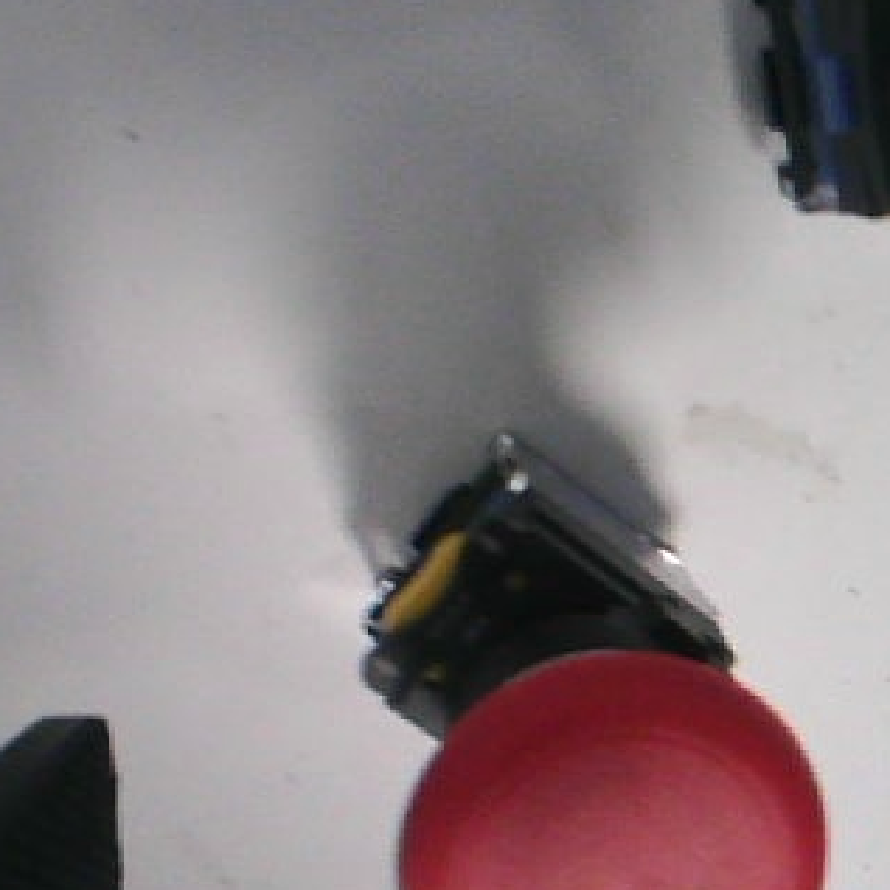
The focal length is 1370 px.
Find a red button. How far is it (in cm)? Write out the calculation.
Position in the image: (619, 829)
Endpoints: (402, 854), (824, 854)
Size in pixels = 824 - 402 = 422 px
Actual size ≈ 4.0 cm
Depth = focal length * actual size / size in pixels = 1370 * 4.0 / 422 = 13.0 cm
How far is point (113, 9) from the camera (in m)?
0.179
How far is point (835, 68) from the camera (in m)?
0.156
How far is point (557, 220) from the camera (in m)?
0.192
